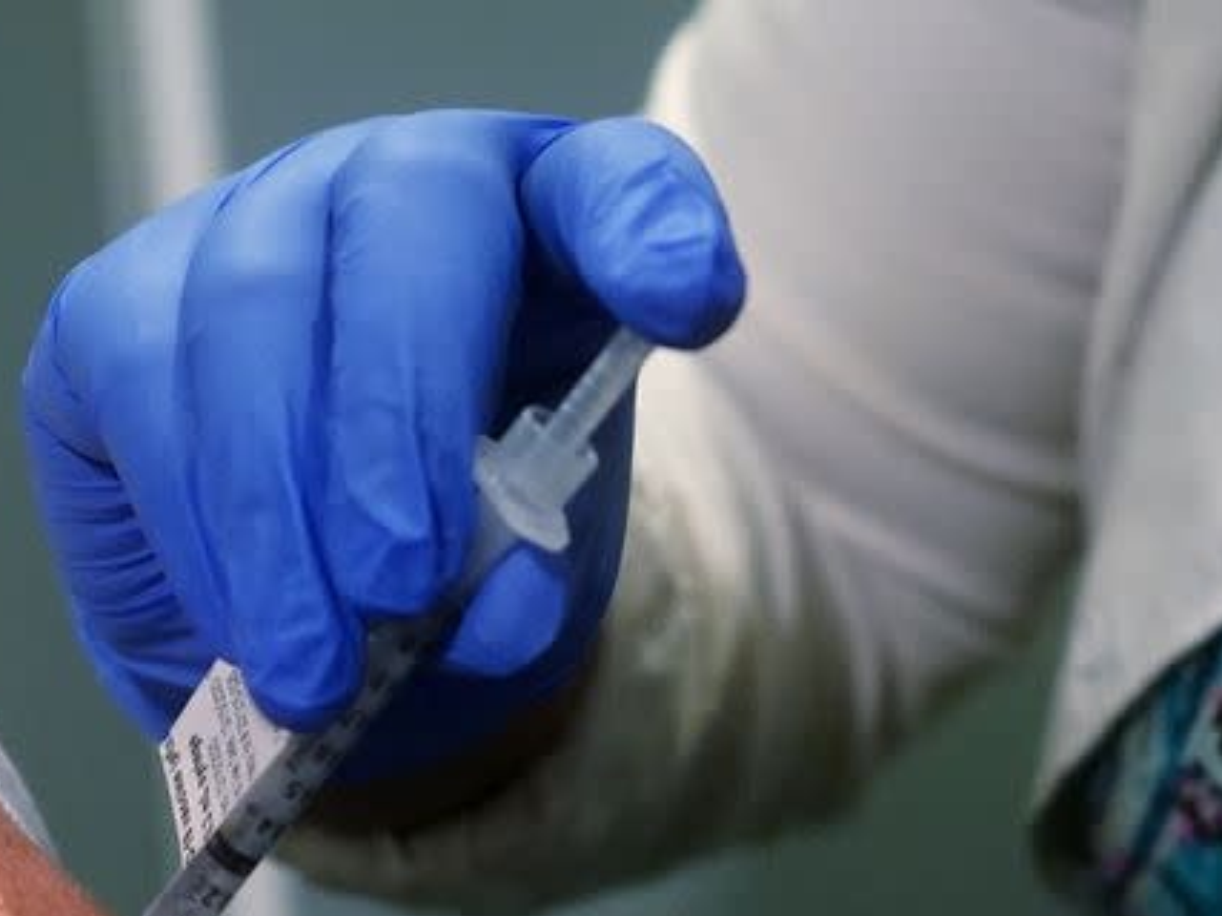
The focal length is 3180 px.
Q: distance between the syringe at (299, 765) and the blue latex glove at (356, 410)?
1) 43mm 2) 22mm 3) 82mm 4) 12mm
Answer:
1
Width across the syringe label, please.
1) 53mm 2) 25mm 3) 12mm
Answer:
3
is the blue latex glove at (356, 410) thinner than 230mm across
1) Yes 2) No
Answer:
1
